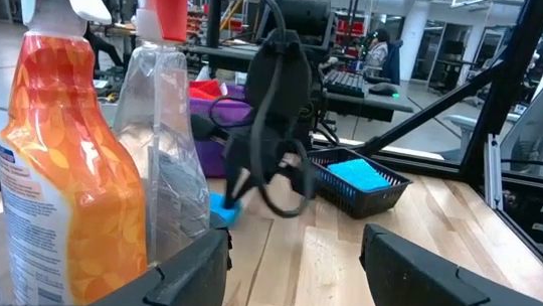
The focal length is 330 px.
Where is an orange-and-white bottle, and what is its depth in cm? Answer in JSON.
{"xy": [64, 169], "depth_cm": 18.9}
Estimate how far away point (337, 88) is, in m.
1.10
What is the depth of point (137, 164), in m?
0.24
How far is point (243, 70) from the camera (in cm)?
117.0
